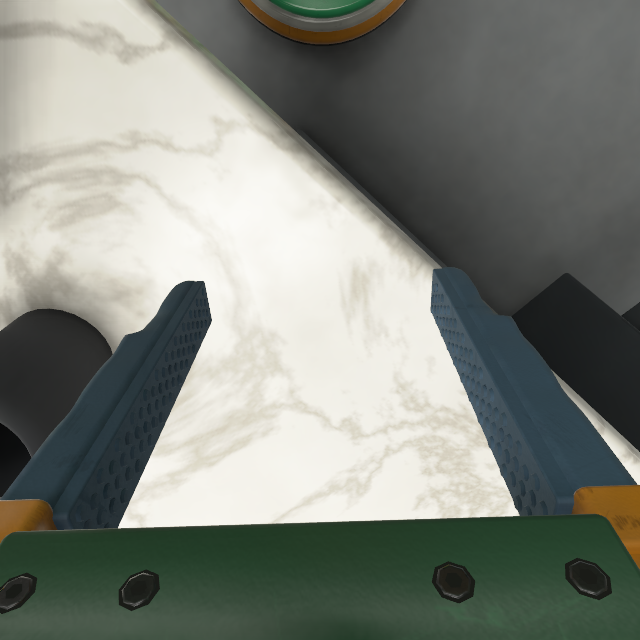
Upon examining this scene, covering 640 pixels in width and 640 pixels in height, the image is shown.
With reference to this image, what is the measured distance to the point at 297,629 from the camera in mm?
50

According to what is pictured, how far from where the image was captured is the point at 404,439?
0.411m

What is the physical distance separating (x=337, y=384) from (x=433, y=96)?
2.838 ft

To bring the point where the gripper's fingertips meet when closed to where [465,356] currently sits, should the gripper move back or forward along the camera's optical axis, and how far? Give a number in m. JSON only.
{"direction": "back", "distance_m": 0.045}

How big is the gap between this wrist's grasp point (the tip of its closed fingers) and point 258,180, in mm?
165

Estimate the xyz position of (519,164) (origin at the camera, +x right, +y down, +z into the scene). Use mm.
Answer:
(467, -364, 1078)

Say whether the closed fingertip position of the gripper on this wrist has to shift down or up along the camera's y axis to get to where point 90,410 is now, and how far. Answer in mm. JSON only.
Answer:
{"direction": "down", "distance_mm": 29}

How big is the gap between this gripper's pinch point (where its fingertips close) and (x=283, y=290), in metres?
0.177

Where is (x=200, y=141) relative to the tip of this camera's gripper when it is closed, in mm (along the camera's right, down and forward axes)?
(-76, -105, 125)

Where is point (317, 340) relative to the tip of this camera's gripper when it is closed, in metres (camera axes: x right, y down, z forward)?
(-0.002, 0.025, 0.195)

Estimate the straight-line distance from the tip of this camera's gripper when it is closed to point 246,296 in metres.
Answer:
0.185

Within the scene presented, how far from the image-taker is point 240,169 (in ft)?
0.988

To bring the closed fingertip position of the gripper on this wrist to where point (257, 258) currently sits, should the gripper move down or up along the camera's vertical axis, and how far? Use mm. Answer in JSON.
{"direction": "up", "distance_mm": 35}

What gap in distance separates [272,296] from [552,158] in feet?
3.262

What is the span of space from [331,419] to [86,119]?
28.6 cm

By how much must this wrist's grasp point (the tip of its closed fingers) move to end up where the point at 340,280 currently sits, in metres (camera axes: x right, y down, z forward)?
(0.015, -0.020, 0.170)

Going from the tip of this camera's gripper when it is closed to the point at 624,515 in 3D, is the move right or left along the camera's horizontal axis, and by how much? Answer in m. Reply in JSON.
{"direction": "right", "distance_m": 0.046}

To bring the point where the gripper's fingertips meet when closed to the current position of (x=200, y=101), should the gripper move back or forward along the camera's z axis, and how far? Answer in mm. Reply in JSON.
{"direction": "forward", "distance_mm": 114}

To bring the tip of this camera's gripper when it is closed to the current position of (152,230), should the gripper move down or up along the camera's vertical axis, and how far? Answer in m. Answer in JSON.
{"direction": "up", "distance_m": 0.054}

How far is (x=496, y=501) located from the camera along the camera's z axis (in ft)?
1.467
